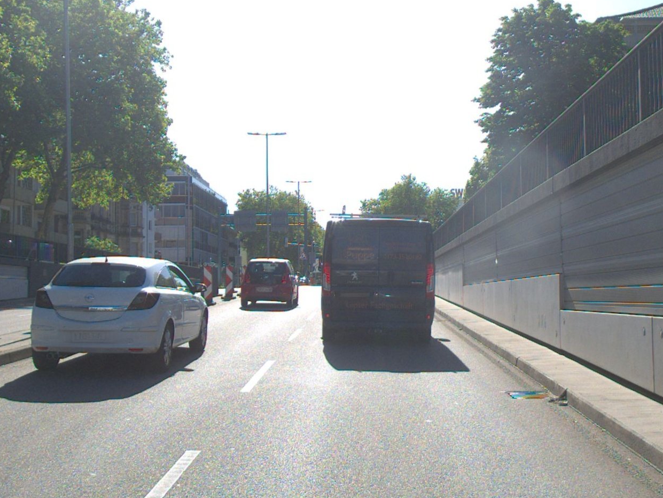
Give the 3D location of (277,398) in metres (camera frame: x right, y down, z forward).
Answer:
(-0.58, 1.53, 9.31)

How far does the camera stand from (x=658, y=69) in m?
9.00

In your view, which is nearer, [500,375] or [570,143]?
[500,375]

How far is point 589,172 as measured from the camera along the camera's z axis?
413 inches

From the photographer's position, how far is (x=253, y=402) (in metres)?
9.04

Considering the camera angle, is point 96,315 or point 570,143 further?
point 570,143

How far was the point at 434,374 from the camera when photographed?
442 inches

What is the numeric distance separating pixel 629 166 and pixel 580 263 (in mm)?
2385

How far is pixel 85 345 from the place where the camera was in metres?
10.2

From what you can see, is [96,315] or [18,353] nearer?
[96,315]

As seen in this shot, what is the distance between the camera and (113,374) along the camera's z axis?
11.0m

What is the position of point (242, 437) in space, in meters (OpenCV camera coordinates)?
(-0.75, 1.51, 7.33)

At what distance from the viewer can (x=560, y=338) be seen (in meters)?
12.5

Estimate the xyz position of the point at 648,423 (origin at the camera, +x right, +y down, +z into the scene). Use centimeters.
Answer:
(267, 140, 713)

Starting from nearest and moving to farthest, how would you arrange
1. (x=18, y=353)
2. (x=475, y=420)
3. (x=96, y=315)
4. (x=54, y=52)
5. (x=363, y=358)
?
(x=475, y=420), (x=96, y=315), (x=18, y=353), (x=363, y=358), (x=54, y=52)

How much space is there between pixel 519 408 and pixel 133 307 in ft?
15.2

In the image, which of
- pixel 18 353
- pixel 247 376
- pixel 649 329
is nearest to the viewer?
pixel 649 329

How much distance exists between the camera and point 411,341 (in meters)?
16.0

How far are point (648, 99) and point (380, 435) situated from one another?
186 inches

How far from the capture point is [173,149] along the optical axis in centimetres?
6479

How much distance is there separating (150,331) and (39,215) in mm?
67205

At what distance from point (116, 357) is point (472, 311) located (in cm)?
1385

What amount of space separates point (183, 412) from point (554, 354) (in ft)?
19.1
